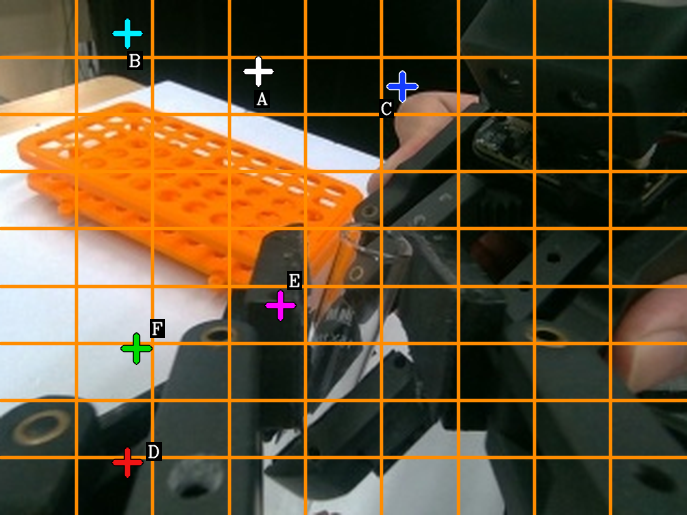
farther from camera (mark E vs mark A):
mark A
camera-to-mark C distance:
1.073 m
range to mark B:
1.286 m
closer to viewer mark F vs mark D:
mark D
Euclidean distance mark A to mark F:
1.117 m
